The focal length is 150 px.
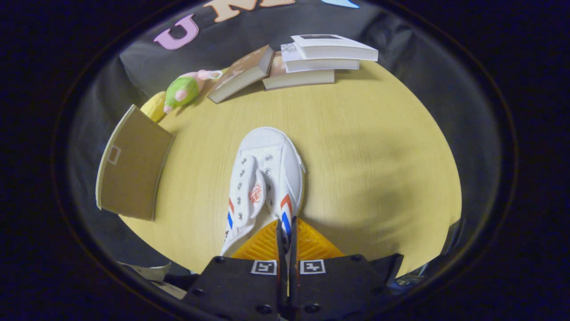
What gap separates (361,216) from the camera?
16.7 cm

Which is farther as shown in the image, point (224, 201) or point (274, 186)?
point (224, 201)

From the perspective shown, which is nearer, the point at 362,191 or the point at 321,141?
the point at 362,191

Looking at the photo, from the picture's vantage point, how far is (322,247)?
0.092 m

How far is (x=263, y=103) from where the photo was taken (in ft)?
0.929

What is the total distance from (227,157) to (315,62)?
279 mm

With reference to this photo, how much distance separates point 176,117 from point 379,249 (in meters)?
0.650

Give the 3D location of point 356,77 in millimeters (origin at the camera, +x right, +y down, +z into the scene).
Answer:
(164, -245, 263)

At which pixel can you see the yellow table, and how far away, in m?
(378, 156), 0.193 m

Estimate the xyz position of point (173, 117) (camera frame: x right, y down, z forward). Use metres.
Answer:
(-0.409, -0.198, 0.375)

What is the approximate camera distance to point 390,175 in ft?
0.584

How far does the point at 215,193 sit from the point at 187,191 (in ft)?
0.269

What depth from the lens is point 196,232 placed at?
0.673ft

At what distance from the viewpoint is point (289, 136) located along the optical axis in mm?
240

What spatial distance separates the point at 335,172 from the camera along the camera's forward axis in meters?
0.199

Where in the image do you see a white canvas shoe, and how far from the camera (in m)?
(266, 176), 0.169 m

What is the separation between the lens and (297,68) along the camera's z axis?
0.796 feet

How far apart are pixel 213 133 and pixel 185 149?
94 mm

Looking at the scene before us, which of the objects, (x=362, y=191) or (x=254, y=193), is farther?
(x=362, y=191)

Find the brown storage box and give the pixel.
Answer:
(132,164)
